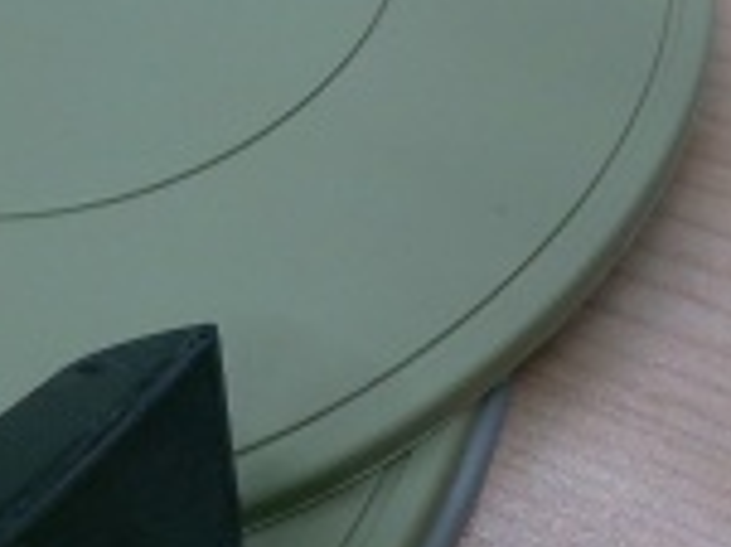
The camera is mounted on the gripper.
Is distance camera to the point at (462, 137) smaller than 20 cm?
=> yes
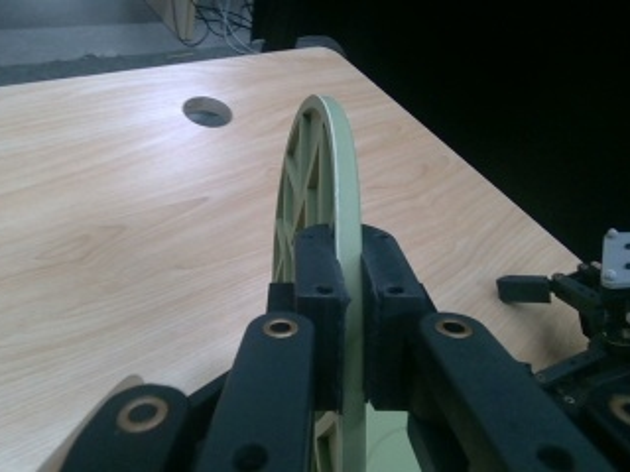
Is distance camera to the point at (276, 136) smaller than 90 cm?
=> yes
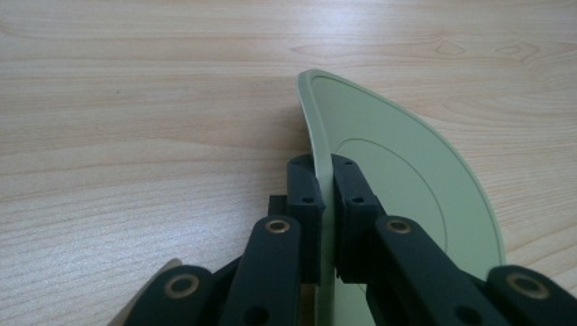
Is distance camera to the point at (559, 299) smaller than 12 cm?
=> yes
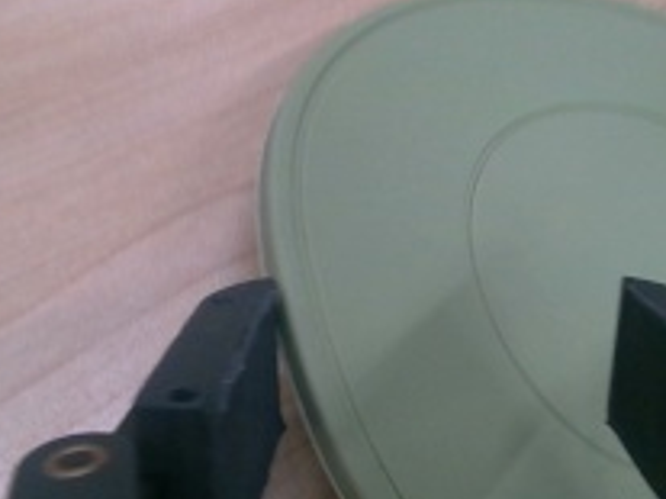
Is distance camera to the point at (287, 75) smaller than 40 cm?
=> yes
